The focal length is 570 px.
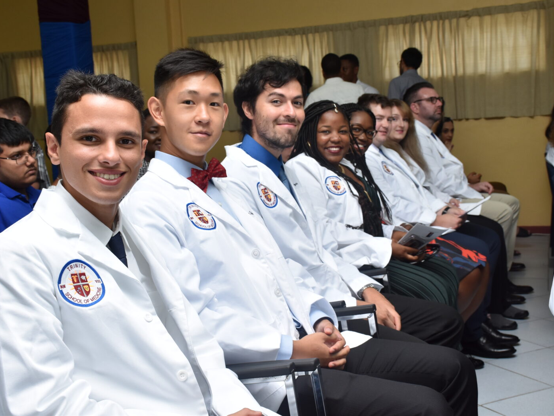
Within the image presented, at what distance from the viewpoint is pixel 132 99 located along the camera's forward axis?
1.26m

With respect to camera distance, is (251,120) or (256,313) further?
(251,120)

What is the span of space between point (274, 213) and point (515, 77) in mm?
4784

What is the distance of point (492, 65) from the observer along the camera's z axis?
5.92 m

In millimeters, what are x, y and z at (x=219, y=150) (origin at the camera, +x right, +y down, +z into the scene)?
(-681, -679, 6780)

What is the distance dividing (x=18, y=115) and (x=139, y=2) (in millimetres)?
3440

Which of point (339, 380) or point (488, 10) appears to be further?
point (488, 10)

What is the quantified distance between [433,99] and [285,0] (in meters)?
2.93

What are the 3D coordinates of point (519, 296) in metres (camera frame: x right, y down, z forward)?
(1.59, 0.58, 3.79)

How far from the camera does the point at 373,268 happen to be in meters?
2.44

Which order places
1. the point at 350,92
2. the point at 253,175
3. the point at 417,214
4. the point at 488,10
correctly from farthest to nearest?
the point at 488,10
the point at 350,92
the point at 417,214
the point at 253,175

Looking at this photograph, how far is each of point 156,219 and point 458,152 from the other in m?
5.41

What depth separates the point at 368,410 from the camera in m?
1.43

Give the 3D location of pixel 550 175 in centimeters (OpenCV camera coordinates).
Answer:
(176, -21, 372)

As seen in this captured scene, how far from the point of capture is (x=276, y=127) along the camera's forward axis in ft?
7.10

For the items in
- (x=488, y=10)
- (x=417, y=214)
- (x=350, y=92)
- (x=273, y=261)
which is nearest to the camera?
(x=273, y=261)

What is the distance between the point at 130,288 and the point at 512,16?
577 centimetres

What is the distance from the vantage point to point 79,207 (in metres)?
1.17

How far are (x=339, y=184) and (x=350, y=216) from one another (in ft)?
0.51

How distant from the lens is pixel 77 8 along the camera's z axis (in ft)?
16.9

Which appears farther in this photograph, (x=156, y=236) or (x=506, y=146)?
(x=506, y=146)

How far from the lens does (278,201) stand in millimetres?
2041

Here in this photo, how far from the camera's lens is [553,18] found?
5.70m
